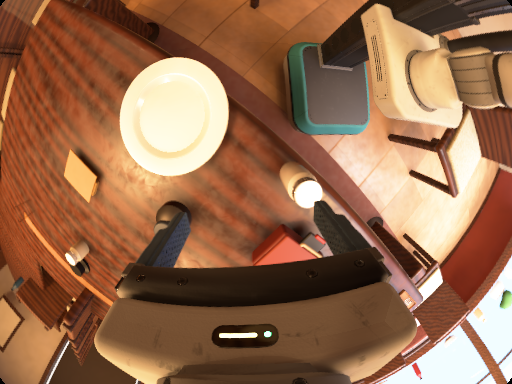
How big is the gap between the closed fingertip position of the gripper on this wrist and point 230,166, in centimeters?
26.0

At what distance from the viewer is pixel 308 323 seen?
4.5cm

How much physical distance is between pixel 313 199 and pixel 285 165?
122 mm

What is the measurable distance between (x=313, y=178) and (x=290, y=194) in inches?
1.89

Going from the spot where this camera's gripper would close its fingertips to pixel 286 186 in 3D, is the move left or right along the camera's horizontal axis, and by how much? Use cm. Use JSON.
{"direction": "right", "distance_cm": 5.9}

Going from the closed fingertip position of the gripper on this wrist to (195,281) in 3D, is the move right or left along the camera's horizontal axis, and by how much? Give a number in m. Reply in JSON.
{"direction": "left", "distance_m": 0.019}

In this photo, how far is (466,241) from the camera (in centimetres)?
147.1

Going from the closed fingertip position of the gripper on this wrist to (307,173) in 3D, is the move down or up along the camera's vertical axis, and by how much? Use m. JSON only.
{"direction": "up", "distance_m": 0.053}

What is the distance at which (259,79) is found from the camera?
3.259 ft

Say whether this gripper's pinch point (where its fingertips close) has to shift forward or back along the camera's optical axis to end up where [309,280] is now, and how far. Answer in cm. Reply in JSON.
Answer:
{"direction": "back", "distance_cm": 10.0}

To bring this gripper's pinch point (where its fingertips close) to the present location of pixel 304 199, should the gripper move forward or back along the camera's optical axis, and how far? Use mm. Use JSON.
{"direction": "forward", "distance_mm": 133}

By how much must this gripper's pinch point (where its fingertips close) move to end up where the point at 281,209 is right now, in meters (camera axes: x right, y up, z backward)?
(0.065, -0.020, -0.282)

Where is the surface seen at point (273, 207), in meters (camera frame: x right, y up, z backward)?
(0.041, -0.036, -0.442)

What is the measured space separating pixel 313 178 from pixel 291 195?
0.156ft

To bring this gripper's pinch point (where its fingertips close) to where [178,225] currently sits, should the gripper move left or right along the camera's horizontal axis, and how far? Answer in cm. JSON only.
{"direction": "left", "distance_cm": 5.6}

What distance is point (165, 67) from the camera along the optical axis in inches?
12.14

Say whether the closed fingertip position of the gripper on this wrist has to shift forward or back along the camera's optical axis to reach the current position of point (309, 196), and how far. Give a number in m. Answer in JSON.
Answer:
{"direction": "forward", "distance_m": 0.132}

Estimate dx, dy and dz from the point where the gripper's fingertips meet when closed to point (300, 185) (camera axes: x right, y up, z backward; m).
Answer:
(0.073, 0.031, -0.125)

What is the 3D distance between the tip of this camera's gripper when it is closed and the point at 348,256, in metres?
0.102

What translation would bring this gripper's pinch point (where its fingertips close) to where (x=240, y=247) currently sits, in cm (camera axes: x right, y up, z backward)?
(-3.5, -12.3, -31.7)
